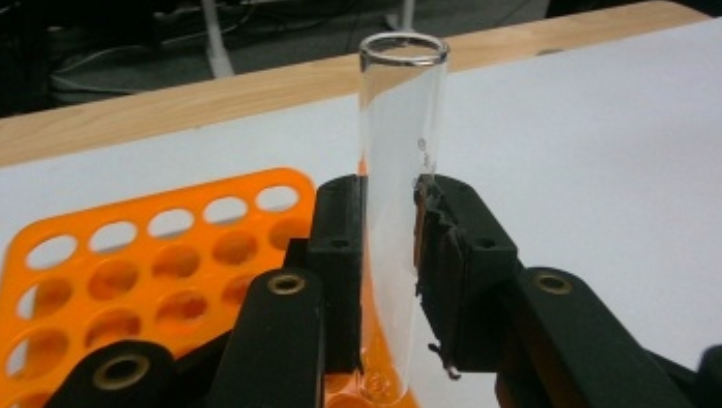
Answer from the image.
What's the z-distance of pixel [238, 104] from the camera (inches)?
14.1in
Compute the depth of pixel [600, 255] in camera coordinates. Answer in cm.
24.2cm
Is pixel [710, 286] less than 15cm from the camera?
no
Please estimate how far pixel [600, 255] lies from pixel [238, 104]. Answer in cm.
27.6cm
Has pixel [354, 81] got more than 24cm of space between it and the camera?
yes
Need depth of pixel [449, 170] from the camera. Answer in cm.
28.8cm
